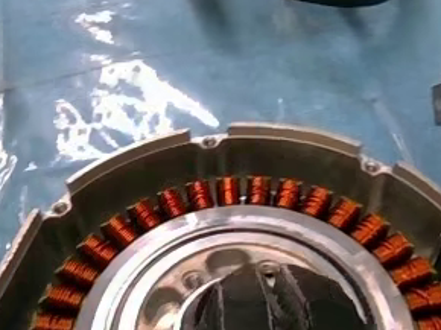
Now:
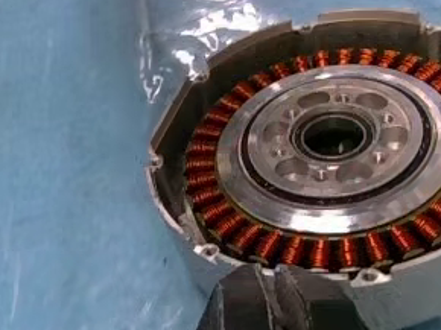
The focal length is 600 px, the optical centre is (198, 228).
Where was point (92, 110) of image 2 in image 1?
out of view
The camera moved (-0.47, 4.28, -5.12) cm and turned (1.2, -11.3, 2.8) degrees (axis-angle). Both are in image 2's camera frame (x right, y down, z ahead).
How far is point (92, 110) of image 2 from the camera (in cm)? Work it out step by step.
Same point in image 1: out of view, so can't triangulate
Depth ~ 23.0 cm
